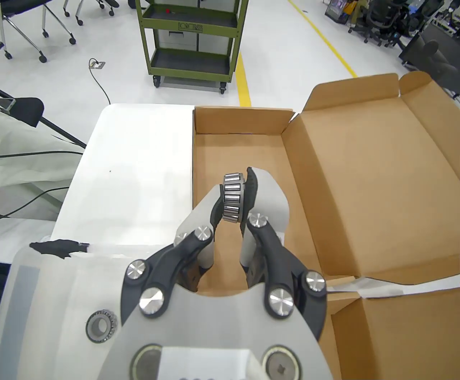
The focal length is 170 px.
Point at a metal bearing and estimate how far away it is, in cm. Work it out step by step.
Pixel: (234, 181)
Edges: (233, 173), (233, 222)
Size in pixels = 222 - 173 = 49 px
True size: about 3.5 cm
Distance from the camera = focal length * true size / size in pixels = 170 * 3.5 / 49 = 12.1 cm
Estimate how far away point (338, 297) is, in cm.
19.2
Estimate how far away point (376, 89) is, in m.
0.306
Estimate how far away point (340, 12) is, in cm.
238.9
